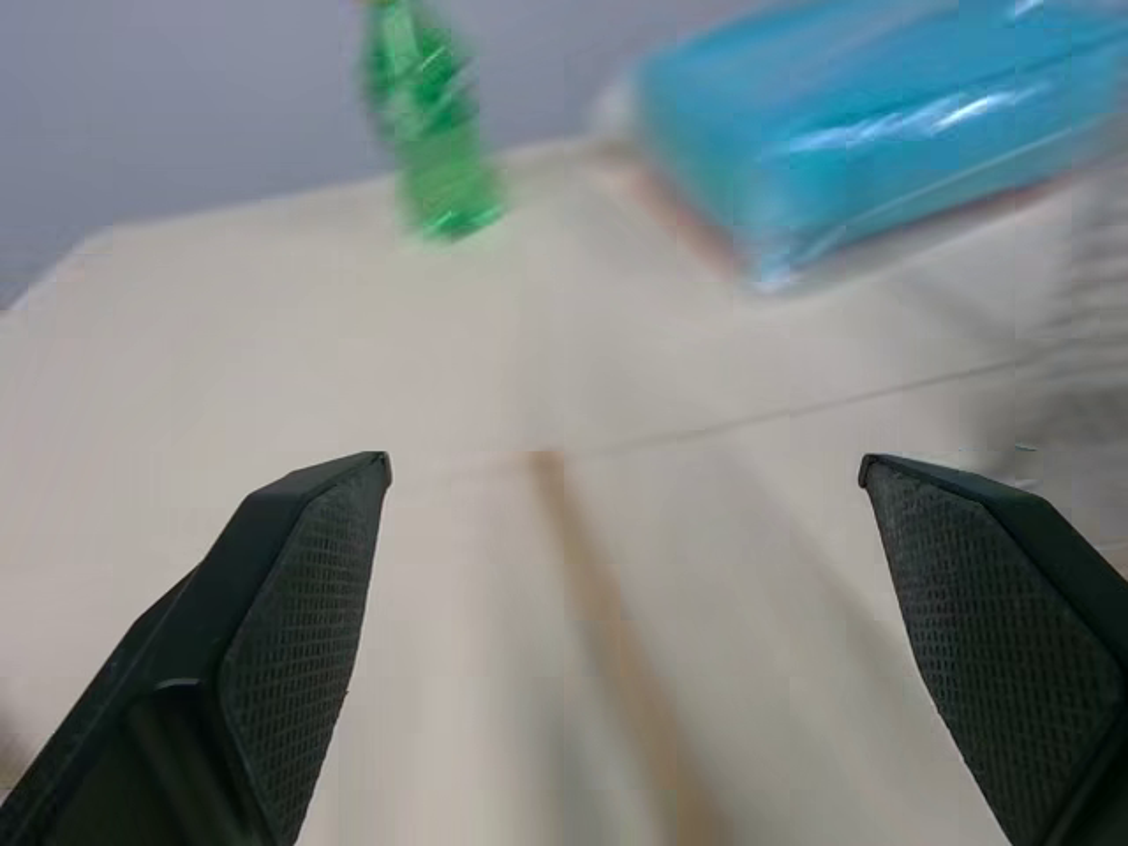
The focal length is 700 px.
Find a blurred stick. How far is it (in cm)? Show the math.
Pixel: (601, 619)
Edge pixels: (596, 662), (642, 643)
Span in the image = √((642 - 596)² + (662 - 643)²) = 50 px
Real span ≈ 1.4 cm
Depth = focal length × real span / span in the image = 700 × 1.4 / 50 = 19.6 cm
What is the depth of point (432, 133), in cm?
41.4
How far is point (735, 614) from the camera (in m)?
0.201
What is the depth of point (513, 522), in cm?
24.7
